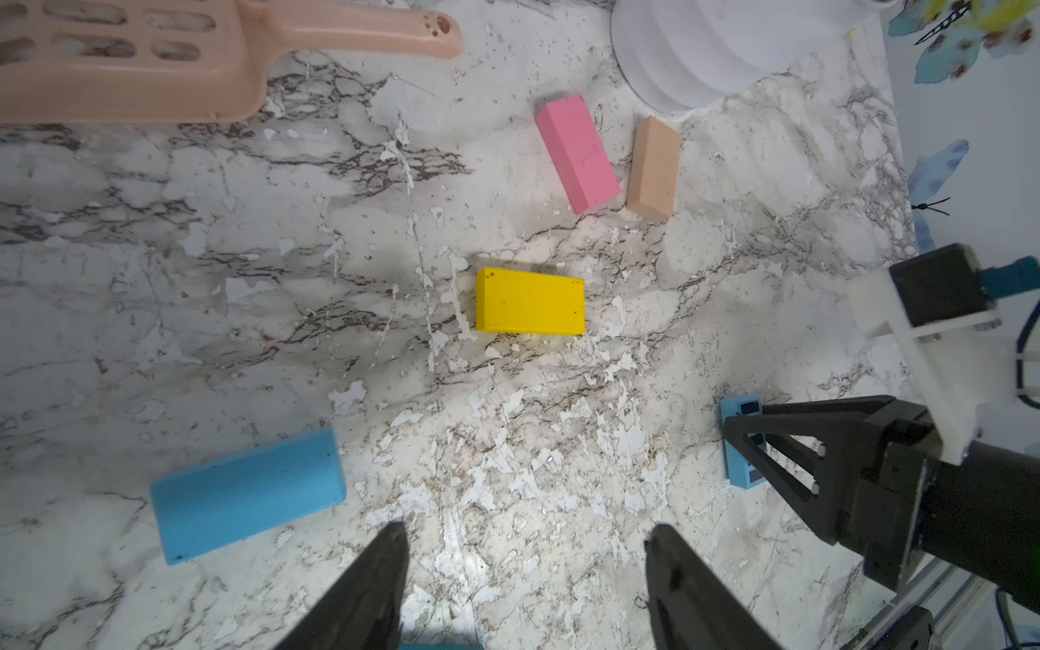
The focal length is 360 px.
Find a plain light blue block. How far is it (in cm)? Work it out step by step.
Location: (218, 502)
Endpoints: (236, 455), (261, 531)
Apparent span = √((261 − 236)² + (531 − 455)²) = 80 px
Real span ≈ 3.0 cm
Distance = focal length × real span ÷ apparent span = 360 × 3.0 ÷ 80 = 13.5 cm
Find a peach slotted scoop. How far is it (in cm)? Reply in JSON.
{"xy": [171, 62], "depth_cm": 13.3}
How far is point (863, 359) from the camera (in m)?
0.373
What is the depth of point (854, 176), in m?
0.394
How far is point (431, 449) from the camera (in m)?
0.183
